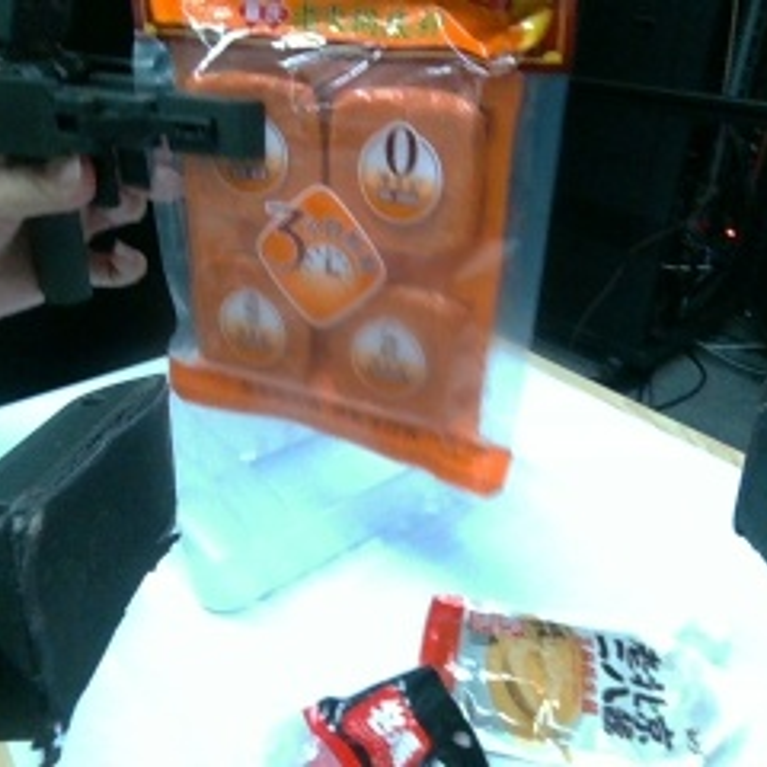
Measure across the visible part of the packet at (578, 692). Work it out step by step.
Real span ~ 14.2 cm
Opposite edges: (440, 670), (727, 717)
Span in the image = sqrt((727 - 440)**2 + (717 - 670)**2) = 291 px
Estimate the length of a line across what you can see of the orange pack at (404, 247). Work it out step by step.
Real span ~ 15.7 cm
Opposite edges: (186, 247), (541, 247)
Span in the image = 541 - 186 = 355 px
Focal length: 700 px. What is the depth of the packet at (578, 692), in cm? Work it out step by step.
Depth = focal length * real span / span in the image = 700 * 14.2 / 291 = 34.2 cm
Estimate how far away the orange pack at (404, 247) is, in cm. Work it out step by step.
Depth = focal length * real span / span in the image = 700 * 15.7 / 355 = 31.0 cm
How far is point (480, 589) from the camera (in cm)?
42.8
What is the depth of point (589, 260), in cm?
168.8
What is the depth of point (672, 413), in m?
1.767
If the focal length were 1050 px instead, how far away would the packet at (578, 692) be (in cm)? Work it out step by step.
Depth = focal length * real span / span in the image = 1050 * 14.2 / 291 = 51.2 cm
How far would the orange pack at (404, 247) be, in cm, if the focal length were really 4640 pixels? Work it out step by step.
Depth = focal length * real span / span in the image = 4640 * 15.7 / 355 = 205.2 cm
